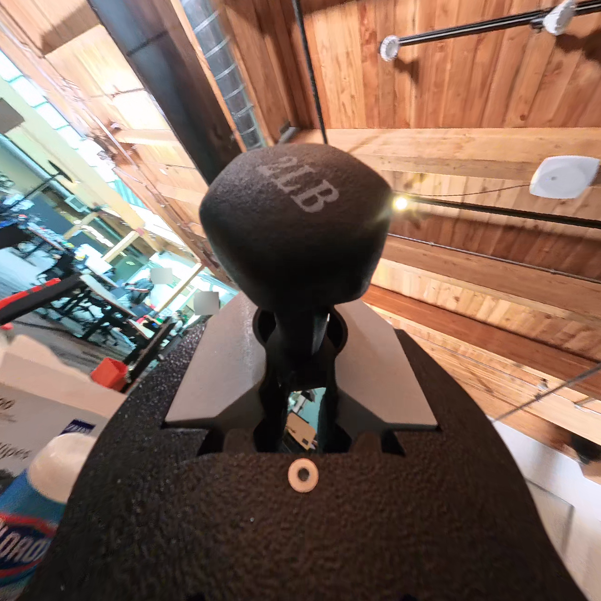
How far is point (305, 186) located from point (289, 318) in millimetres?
45

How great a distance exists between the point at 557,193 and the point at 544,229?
794 millimetres

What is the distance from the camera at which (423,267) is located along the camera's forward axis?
2.806 metres

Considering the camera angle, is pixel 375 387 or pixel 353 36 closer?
pixel 375 387

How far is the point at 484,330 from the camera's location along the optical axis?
345.1cm

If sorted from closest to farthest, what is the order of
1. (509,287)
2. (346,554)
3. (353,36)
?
(346,554)
(353,36)
(509,287)

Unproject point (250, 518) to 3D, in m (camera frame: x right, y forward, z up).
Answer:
(-0.009, 0.044, -0.038)

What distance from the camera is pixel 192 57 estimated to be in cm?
204.1

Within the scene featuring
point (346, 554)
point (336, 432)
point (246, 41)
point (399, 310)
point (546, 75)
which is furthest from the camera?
point (399, 310)

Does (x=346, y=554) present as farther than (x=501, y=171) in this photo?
No

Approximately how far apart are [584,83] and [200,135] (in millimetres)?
2676

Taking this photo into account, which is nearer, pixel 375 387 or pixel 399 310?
pixel 375 387

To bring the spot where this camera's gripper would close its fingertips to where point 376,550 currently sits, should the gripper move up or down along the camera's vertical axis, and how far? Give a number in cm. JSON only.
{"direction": "down", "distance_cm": 5.6}

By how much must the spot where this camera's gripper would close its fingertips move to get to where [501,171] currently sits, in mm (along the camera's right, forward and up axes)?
(1320, 1503, 830)

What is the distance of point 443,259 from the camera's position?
279.4cm

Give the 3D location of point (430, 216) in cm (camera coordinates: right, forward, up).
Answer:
(137.4, 265.7, 88.9)

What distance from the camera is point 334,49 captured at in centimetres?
198.2

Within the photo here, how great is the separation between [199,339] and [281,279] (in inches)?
1.68

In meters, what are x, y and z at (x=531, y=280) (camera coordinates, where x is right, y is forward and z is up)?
(2.185, 2.390, 0.185)

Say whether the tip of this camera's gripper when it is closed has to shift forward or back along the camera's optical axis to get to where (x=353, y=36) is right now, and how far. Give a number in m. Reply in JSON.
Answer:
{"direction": "forward", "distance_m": 1.694}

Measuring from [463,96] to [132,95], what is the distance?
479.7 centimetres

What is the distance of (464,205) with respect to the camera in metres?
2.313

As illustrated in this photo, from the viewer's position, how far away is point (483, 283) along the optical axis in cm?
251.6

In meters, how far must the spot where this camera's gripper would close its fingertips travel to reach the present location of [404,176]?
2.813

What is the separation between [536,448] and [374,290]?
4.091 meters

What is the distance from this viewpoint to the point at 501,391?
4.070 m

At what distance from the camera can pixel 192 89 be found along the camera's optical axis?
6.943 ft
